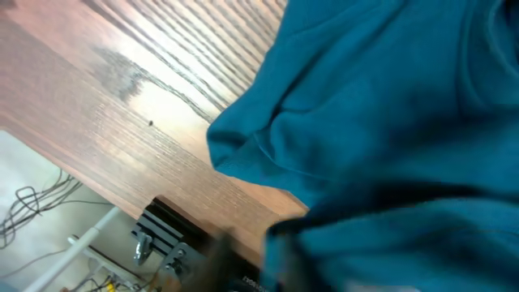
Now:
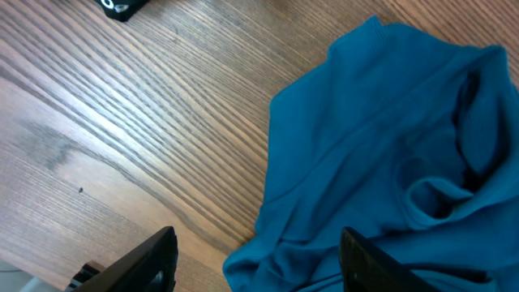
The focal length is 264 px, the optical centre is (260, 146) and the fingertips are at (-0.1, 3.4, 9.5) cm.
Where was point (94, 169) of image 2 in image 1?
[164, 102]
